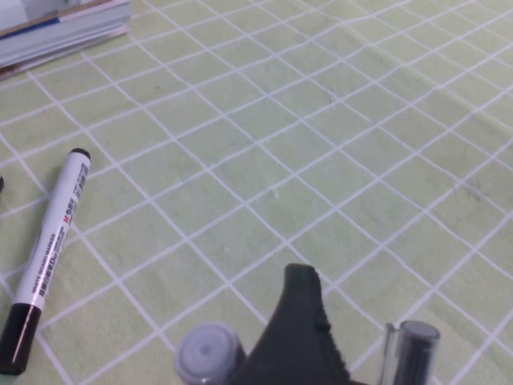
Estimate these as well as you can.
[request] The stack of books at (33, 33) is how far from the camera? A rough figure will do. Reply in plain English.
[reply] It's 14 inches away.
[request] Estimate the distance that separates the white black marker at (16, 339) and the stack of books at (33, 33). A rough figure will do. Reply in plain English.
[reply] Roughly 9 inches.
